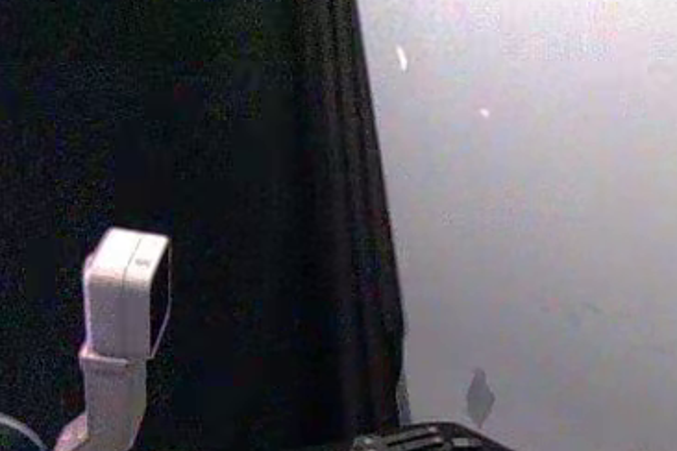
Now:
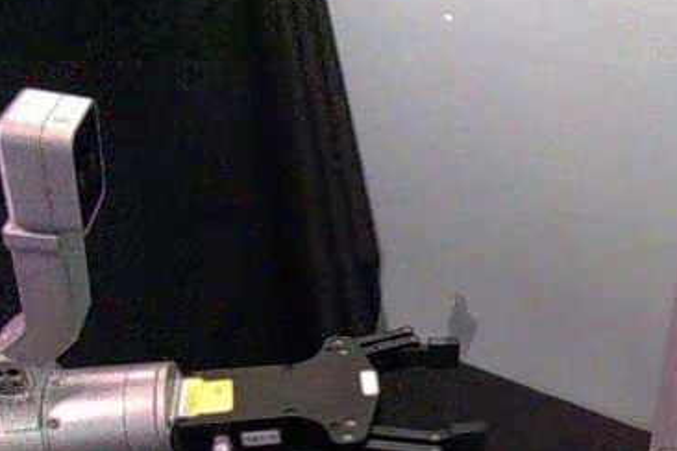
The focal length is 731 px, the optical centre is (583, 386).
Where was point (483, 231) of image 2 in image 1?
[507, 314]
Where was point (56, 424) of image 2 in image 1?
out of view
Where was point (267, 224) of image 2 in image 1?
[299, 291]
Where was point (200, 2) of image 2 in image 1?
[253, 86]
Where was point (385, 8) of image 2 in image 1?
[426, 99]
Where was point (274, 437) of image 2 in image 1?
out of view
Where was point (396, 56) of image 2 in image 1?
[433, 144]
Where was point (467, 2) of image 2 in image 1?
[503, 103]
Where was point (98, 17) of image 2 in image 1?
[159, 99]
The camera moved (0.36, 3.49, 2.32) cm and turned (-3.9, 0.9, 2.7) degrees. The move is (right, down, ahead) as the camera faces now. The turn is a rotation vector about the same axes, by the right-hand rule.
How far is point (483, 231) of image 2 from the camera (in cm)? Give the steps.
In image 1: (507, 314)
Lens distortion: small
With the camera's turn undone = (507, 314) rotated by (3.9, -0.9, -2.7) degrees = (490, 267)
Parallax in y = 267 - 231 = 36 px
Pixels from centre = 267 - 386 = -119 px
Depth = (focal length × move down - pixels from centre × move ahead) / parallax = (731 × 3.49 - (-119) × 2.32) / 36 = (2551.19 - (-276.08)) / 36 = 2827.27 / 36 = 78.5 cm
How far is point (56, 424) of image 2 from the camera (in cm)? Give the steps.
In image 1: out of view, so can't triangulate
Depth ≈ 32.6 cm
